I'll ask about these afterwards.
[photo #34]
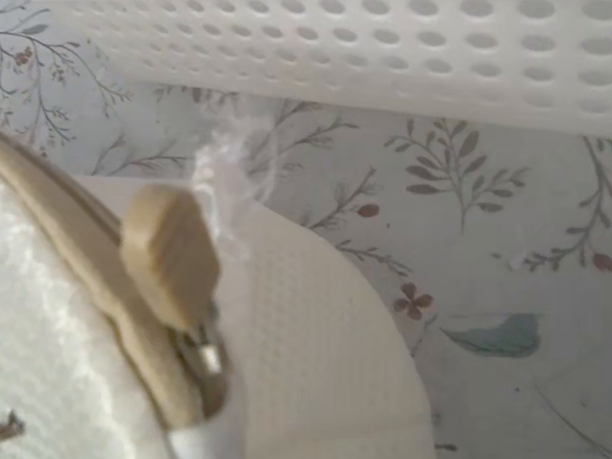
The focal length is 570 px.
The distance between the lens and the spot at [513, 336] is 8.6 inches.
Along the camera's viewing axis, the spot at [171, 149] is 11.6 inches out.
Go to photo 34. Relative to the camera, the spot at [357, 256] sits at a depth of 9.6 inches.
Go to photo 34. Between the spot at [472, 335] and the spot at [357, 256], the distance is 1.9 inches.
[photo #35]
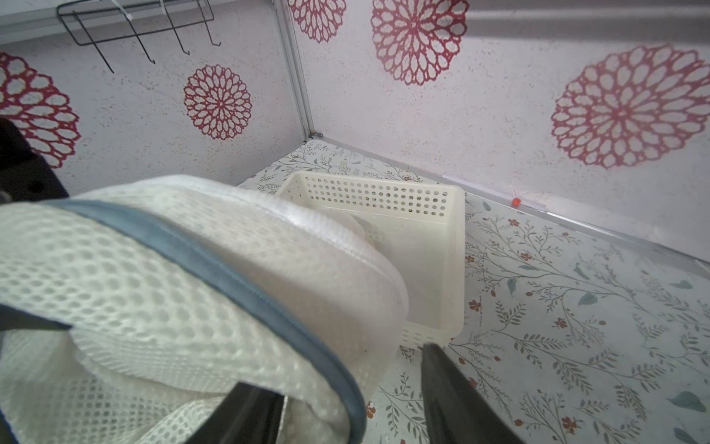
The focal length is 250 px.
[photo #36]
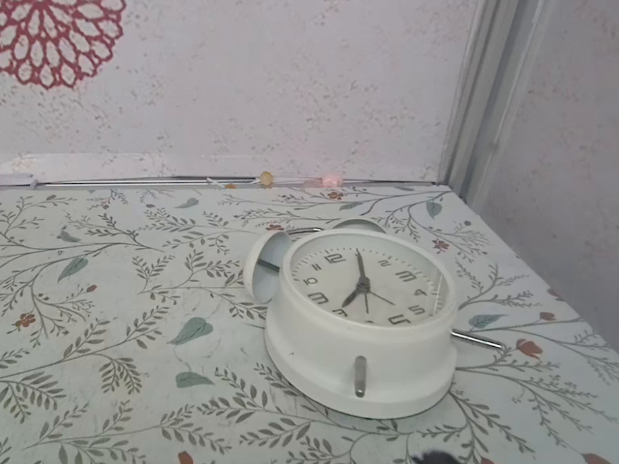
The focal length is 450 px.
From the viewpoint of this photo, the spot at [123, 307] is 12.1 inches away.
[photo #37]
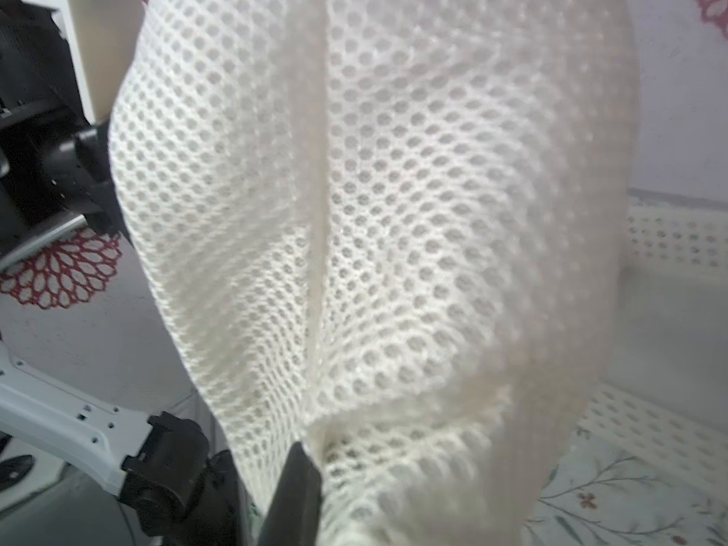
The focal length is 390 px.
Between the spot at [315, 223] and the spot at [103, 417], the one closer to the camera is the spot at [315, 223].
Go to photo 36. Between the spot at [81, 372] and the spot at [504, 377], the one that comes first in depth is the spot at [81, 372].
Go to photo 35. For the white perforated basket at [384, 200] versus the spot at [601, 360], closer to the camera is the spot at [601, 360].
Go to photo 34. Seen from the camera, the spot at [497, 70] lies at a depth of 8.3 inches.
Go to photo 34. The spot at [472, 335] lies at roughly 8.7 inches from the camera.
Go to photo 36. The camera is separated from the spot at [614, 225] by 15.1 inches.
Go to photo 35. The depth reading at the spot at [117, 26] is 17.8 inches.
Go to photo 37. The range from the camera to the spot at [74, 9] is 5.7 inches.
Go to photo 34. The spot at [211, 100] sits 11.7 inches from the camera.
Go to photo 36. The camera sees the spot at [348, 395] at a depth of 10.2 inches.
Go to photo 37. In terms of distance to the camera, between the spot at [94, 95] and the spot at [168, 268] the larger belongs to the spot at [94, 95].
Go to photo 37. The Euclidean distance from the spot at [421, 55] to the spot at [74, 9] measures 6.6 inches.
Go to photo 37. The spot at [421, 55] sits 2.7 inches from the camera.
